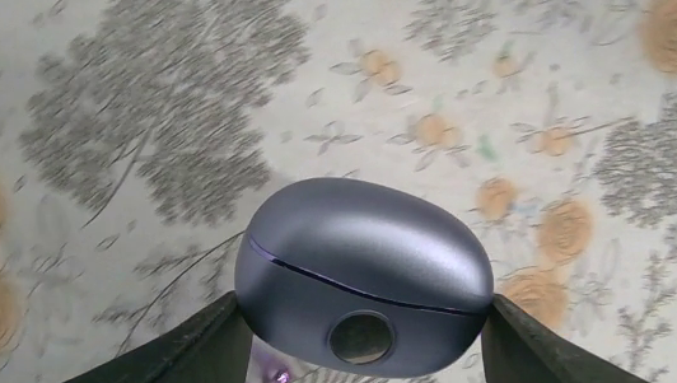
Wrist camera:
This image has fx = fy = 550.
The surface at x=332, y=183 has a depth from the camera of 13 cm.
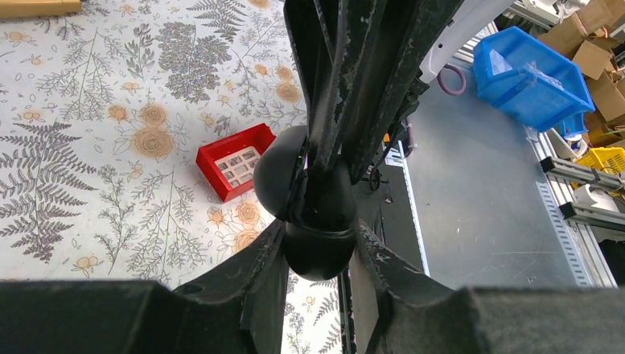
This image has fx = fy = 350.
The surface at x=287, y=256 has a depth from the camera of 11 cm.
